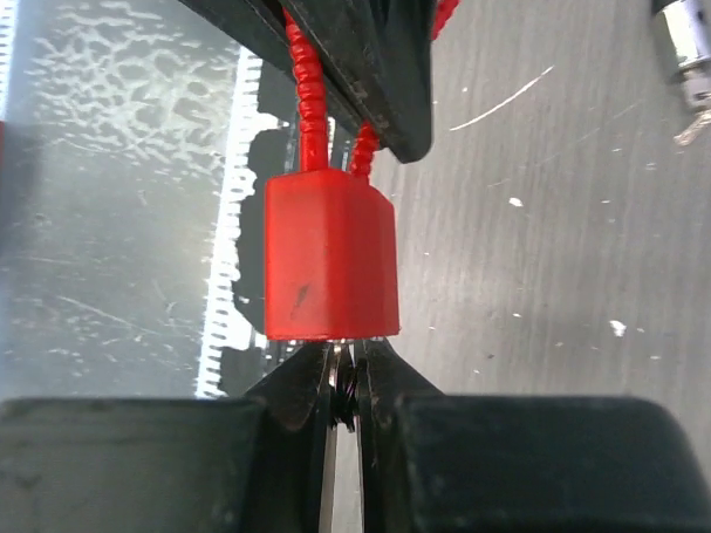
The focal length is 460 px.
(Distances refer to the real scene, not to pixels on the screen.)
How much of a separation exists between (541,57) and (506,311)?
18.0 cm

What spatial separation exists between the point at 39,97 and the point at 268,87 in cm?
31.1

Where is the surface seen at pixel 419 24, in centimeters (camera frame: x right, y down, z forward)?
(1.4, -5.4, 10.2)

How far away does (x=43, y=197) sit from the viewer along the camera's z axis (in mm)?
512

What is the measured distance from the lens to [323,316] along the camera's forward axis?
79 mm

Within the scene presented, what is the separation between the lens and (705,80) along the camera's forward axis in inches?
10.75

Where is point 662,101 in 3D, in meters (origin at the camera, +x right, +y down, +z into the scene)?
(0.197, -0.106, 0.293)

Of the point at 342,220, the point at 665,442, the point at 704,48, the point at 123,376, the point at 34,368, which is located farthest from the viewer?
the point at 34,368

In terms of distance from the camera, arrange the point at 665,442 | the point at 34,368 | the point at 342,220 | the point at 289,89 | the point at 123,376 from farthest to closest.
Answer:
the point at 34,368
the point at 123,376
the point at 289,89
the point at 342,220
the point at 665,442

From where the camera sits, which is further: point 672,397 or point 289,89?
point 289,89

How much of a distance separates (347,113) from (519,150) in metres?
0.25

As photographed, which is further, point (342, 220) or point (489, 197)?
point (489, 197)

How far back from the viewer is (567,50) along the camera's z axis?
31.6cm

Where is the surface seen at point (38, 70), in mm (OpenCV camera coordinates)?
(-364, -224, 523)

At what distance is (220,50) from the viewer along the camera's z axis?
0.42 meters

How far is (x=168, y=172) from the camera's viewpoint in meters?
0.44

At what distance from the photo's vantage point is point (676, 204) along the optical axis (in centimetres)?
28.8

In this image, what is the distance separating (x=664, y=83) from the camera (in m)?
0.29

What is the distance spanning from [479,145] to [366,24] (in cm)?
27.3

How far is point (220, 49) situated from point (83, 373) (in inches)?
13.99

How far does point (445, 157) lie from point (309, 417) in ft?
1.00

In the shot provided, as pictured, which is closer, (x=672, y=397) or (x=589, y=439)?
(x=589, y=439)

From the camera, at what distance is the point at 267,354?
1.296 feet
